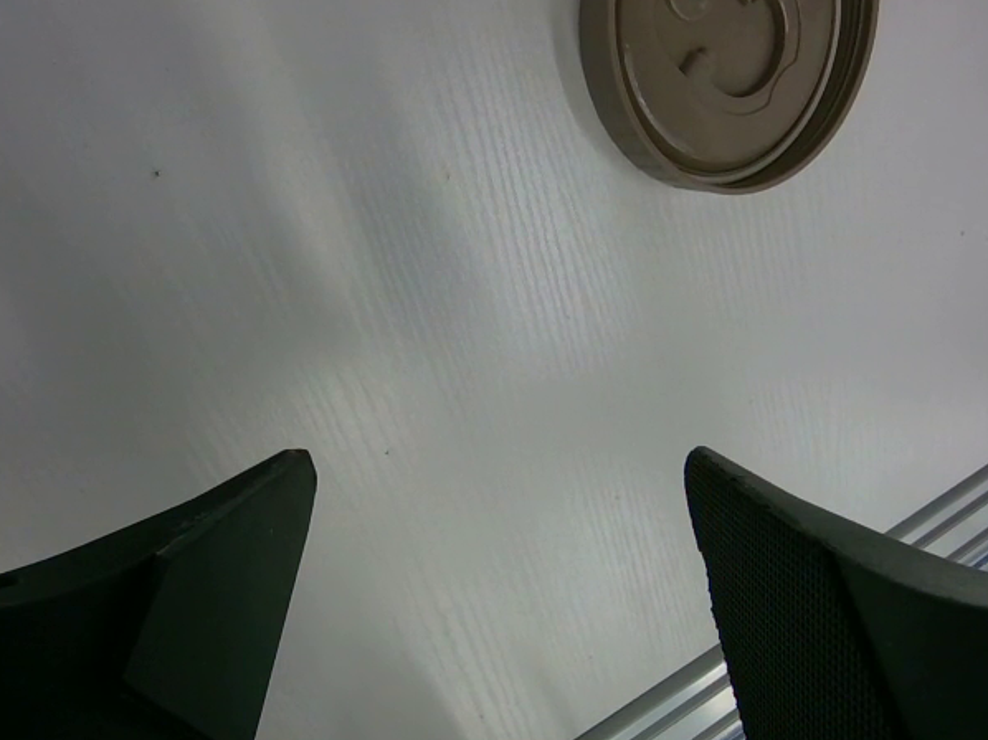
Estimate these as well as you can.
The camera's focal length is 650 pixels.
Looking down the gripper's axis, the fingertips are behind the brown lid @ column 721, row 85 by 152 millimeters.
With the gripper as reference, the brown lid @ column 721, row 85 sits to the right.
